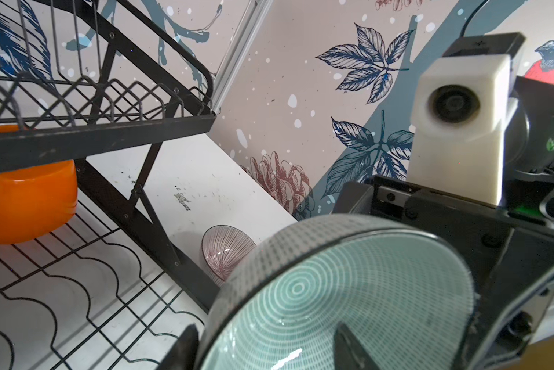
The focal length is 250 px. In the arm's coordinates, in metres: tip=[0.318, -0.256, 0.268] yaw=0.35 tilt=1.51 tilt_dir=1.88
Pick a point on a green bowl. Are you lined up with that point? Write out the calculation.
Green bowl: at (314, 293)
Going straight down, the gripper lands at: (263, 334)
Gap right in the image: about 0.022 m
Gap up in the image: about 0.020 m
Image right, in the arm's axes = (cos(yaw), sin(yaw)) = (cos(0.35), sin(0.35)) = (0.939, 0.343)
Image up, in the arm's axes = (-sin(yaw), cos(yaw)) = (-0.343, 0.939)
Move = gap right * image right + gap up * image up = 0.022 * (0.939, 0.343) + 0.020 * (-0.343, 0.939) = (0.014, 0.026) m
New position = tip + move = (0.318, -0.256) + (0.014, 0.026) = (0.332, -0.230) m
Length of the move = sqrt(0.014^2 + 0.026^2) = 0.030 m
Lined up (within 0.02 m)? 0.030 >= 0.02, so no
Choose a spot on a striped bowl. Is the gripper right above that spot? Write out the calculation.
Striped bowl: at (226, 253)
Going straight down, the gripper lands at: (263, 334)
Gap right in the image: about 0.063 m, after correcting for the viewing angle (in raw pixels, the point is left of the landing spot)
Gap up in the image: about 0.280 m
Image right, in the arm's axes = (cos(yaw), sin(yaw)) = (cos(0.35), sin(0.35)) = (0.939, 0.343)
Image up, in the arm's axes = (-sin(yaw), cos(yaw)) = (-0.343, 0.939)
Move = gap right * image right + gap up * image up = 0.063 * (0.939, 0.343) + 0.280 * (-0.343, 0.939) = (-0.037, 0.285) m
New position = tip + move = (0.318, -0.256) + (-0.037, 0.285) = (0.281, 0.029) m
Length of the move = sqrt((-0.037)^2 + 0.285^2) = 0.287 m
Lined up (within 0.02 m)? 0.287 >= 0.02, so no
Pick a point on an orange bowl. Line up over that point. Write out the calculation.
Orange bowl: at (10, 201)
Going straight down, the gripper lands at: (263, 334)
Gap right in the image: about -0.195 m
Gap up in the image: about 0.157 m
Image right, in the arm's axes = (cos(yaw), sin(yaw)) = (cos(0.35), sin(0.35)) = (0.939, 0.343)
Image up, in the arm's axes = (-sin(yaw), cos(yaw)) = (-0.343, 0.939)
Move = gap right * image right + gap up * image up = -0.195 * (0.939, 0.343) + 0.157 * (-0.343, 0.939) = (-0.237, 0.081) m
New position = tip + move = (0.318, -0.256) + (-0.237, 0.081) = (0.081, -0.175) m
Length of the move = sqrt((-0.237)^2 + 0.081^2) = 0.250 m
Lined up before the move (within 0.02 m)? 0.250 >= 0.02, so no
